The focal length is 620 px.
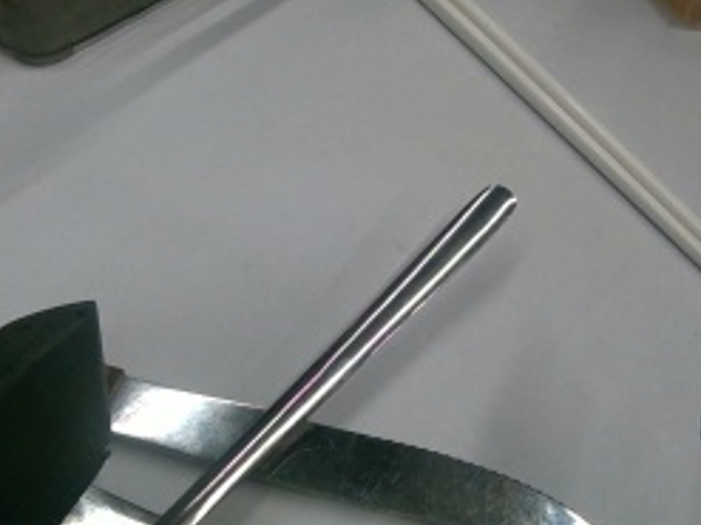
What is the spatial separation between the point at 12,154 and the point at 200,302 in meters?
0.07

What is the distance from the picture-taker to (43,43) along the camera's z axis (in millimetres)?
195

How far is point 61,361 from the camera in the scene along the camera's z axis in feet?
0.24

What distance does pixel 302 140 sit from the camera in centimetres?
19.4

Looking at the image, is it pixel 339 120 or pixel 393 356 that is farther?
pixel 339 120

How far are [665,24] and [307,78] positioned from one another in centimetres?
17.8

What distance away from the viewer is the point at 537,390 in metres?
0.15

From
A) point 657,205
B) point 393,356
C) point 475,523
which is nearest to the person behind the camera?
point 475,523

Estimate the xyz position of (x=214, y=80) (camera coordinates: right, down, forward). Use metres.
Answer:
(-0.046, -0.061, 0.208)

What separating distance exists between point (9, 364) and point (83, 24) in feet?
0.57

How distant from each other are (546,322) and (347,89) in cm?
10.7

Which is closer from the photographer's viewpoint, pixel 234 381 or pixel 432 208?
pixel 234 381

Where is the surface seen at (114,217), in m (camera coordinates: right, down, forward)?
(-0.062, -0.012, 0.163)

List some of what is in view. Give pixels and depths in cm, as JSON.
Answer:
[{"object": "spoon handle", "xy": [373, 327], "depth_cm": 15.0}, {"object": "wood-handled knife", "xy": [373, 469], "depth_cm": 12.5}]

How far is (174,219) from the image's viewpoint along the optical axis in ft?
0.54

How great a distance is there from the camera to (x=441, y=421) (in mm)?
138

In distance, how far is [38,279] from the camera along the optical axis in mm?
147

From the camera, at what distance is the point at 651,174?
20.8 centimetres
